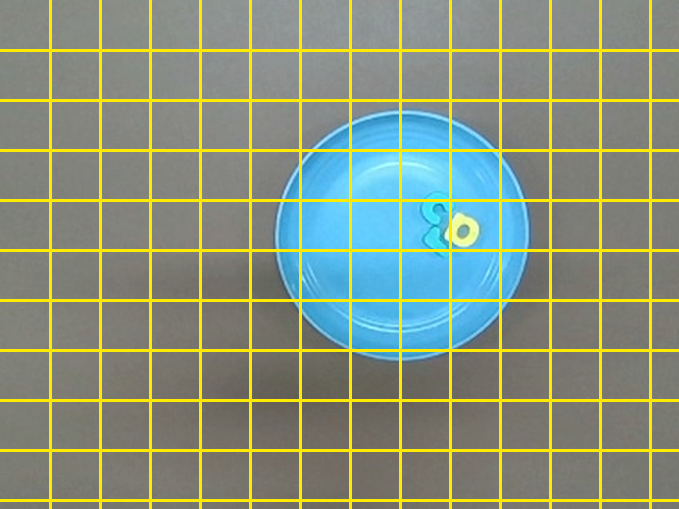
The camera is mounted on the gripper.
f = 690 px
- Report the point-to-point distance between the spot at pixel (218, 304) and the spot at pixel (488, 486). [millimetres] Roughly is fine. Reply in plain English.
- About 291mm.
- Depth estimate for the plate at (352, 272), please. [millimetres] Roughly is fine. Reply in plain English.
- Roughly 571mm.
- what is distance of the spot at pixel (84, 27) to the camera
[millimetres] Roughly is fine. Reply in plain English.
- Around 541mm.
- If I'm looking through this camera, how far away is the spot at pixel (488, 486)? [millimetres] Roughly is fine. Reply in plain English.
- Somewhere near 612mm.
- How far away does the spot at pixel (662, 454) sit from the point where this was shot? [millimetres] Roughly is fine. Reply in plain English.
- Maybe 602mm.
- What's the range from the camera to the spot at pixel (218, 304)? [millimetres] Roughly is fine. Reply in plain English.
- It's about 583mm away.
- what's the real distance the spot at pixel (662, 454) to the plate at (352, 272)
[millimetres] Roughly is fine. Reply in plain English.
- Approximately 322mm.
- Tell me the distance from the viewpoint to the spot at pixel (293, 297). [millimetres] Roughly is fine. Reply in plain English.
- Its depth is about 551mm.
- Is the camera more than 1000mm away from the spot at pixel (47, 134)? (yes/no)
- no
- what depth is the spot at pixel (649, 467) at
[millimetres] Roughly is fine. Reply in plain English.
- The spot at pixel (649, 467) sits about 605mm away.
